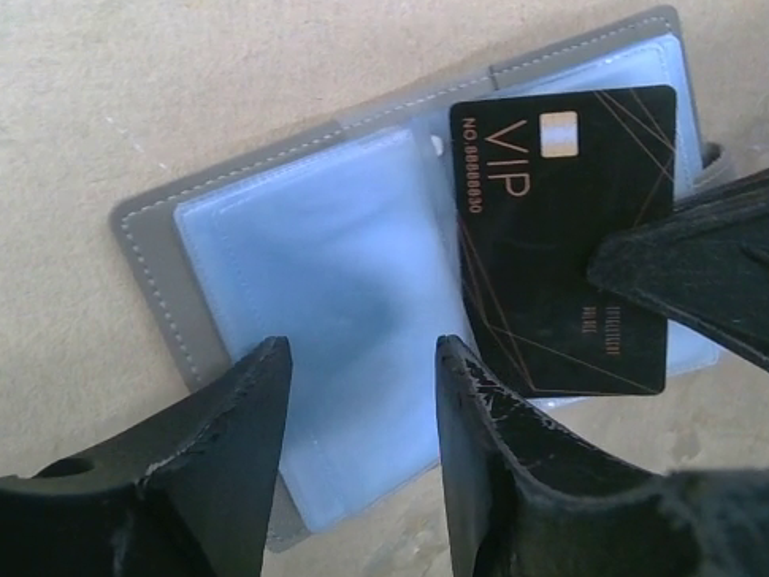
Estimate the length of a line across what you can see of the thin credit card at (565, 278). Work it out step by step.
Real size: about 8.2 cm
Edges: (562, 94), (568, 394)
Apparent size = sqrt((568 - 562)^2 + (394 - 94)^2) = 300 px
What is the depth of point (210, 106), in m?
0.14
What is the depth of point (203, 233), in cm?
14.7
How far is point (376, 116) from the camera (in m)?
0.16
